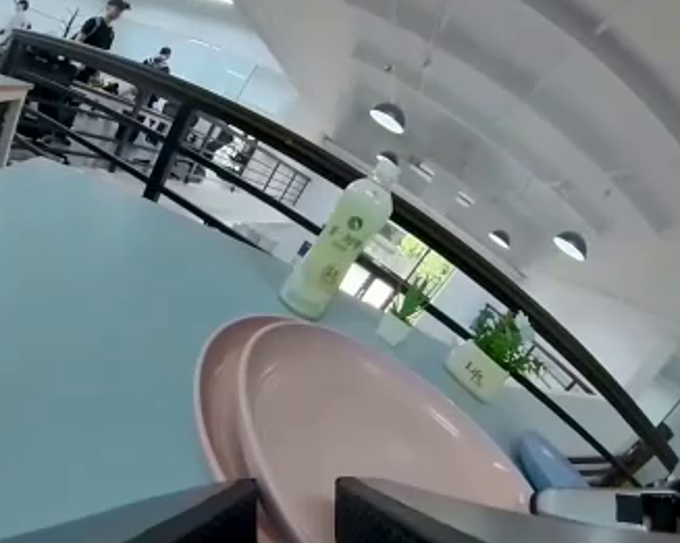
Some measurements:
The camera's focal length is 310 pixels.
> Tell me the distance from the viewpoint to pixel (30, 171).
29.1 cm
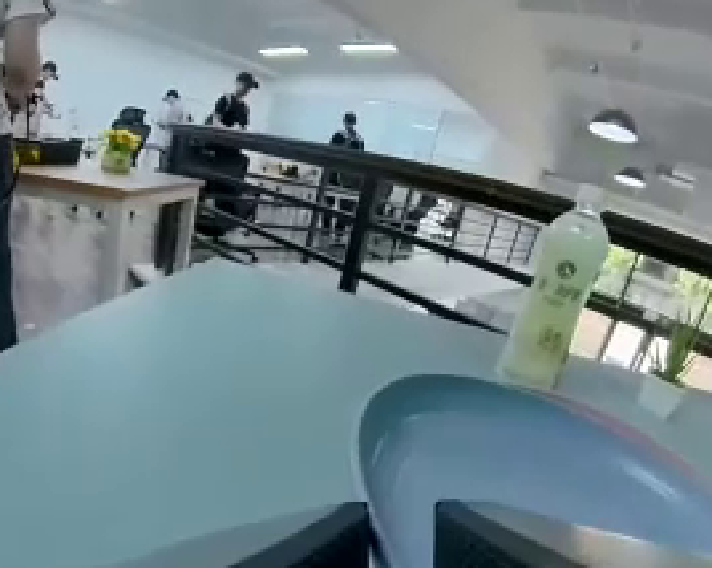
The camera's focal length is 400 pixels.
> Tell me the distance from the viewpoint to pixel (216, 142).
199.5 cm
